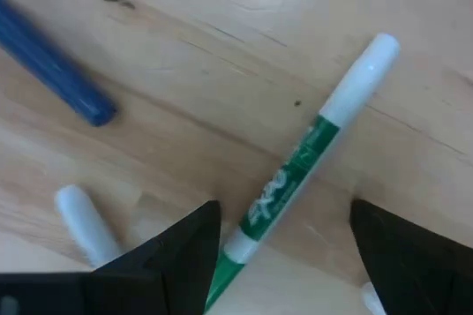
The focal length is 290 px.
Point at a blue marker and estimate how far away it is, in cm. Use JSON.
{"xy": [47, 63], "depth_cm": 9.1}
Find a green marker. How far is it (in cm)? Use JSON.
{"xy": [298, 185], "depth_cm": 9.8}
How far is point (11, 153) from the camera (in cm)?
10.6
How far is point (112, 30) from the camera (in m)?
0.092
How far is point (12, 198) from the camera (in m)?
0.112
